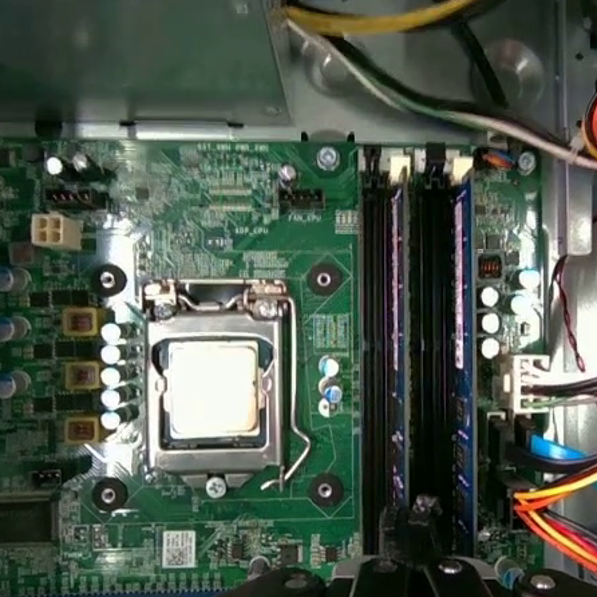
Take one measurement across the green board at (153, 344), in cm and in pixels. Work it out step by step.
Physical size ≈ 15.7 cm
Edges: (153, 142), (153, 589)
Size in the image = 589 - 142 = 447 px
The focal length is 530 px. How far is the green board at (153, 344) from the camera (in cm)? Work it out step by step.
Depth = focal length * physical size / size in the image = 530 * 15.7 / 447 = 18.6 cm
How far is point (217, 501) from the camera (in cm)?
18.7
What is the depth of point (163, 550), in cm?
18.4
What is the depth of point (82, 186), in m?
0.181
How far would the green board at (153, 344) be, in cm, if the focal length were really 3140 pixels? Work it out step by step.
Depth = focal length * physical size / size in the image = 3140 * 15.7 / 447 = 110.3 cm
